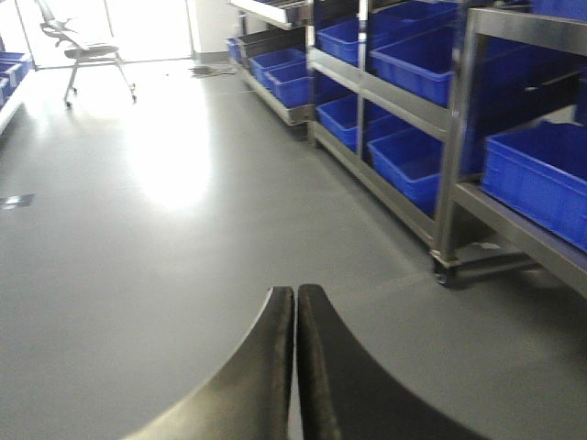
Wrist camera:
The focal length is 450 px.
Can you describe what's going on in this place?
This is a mostly empty indoor space with a smooth, shiny grey floor that reflects bright light. Metal shelving on the right holds many blue bins, and something like a chair on wheels stands at the far end. A dark, pointed gripper reaches in from the bottom of the view.

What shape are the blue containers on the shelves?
Rectangular, with open tops

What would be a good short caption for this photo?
Blue bins on metal shelves beside an open grey floor

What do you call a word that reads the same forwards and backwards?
A palindrome

From where this photo was taken, how far away is the office chair at (87, 50), in feet? Reply in plain English.
Relative to the camera, the office chair at (87, 50) sits at a depth of 12 feet.

